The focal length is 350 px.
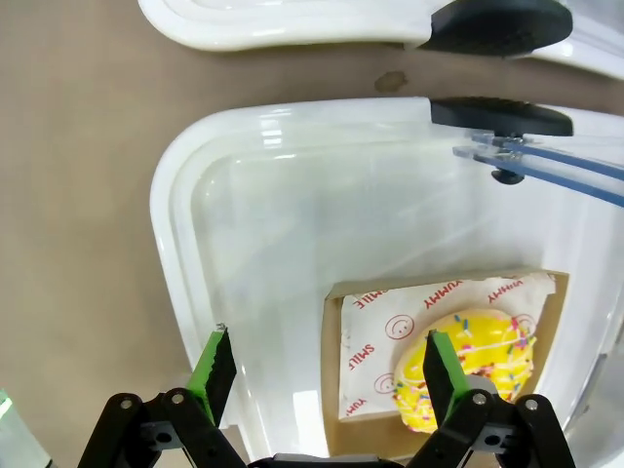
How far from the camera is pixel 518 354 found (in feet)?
0.58

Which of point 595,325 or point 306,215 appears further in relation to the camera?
point 595,325

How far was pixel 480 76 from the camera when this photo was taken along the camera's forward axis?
0.525ft

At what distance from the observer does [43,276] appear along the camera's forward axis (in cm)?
18.2

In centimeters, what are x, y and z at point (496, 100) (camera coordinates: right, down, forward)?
(7.4, -5.8, 12.4)

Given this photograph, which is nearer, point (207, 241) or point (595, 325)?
point (207, 241)

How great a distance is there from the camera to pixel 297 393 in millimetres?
218

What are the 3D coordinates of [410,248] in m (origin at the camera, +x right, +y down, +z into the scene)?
(0.051, 0.003, 0.187)

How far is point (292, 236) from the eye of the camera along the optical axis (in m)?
0.18

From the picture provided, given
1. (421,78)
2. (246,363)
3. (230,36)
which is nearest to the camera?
(230,36)

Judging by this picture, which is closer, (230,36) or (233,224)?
(230,36)

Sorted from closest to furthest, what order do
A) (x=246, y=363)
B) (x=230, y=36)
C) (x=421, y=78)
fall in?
(x=230, y=36) < (x=421, y=78) < (x=246, y=363)

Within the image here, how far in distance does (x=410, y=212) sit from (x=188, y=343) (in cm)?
13.6

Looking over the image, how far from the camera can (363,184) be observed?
0.566 feet

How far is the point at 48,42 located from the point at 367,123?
0.18m

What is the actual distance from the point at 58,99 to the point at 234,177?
115mm

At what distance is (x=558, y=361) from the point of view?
231 millimetres

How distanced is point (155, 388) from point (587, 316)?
0.33 m

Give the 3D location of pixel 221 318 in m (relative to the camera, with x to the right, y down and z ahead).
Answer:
(-0.052, 0.042, 0.186)

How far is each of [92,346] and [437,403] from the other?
217mm

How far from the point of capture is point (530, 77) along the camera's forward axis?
0.16 m

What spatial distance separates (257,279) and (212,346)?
0.220ft

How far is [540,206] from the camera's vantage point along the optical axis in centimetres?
18.4
